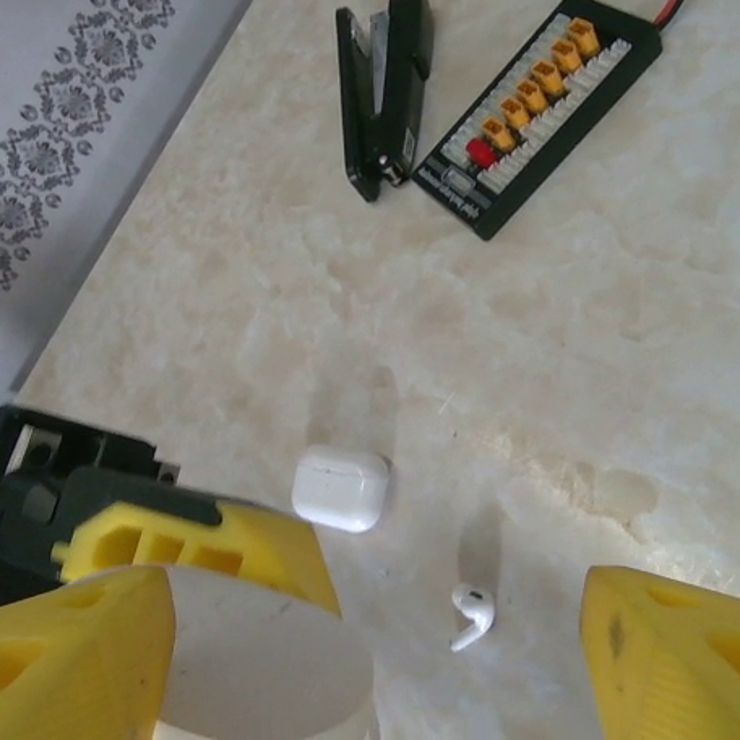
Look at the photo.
(1) Relative to the gripper, which way, right or left in the camera view, is the loose earbud near column 473, row 614's sideways misalignment?
Solution: right
(2) Compared with the loose earbud near column 473, row 614, does the black clip have more room between it and the photo's top edge?
Solution: no
(3) In top-left-origin pixel coordinates, is the y of the loose earbud near column 473, row 614 minus the y of the black clip positive or negative?
Solution: positive
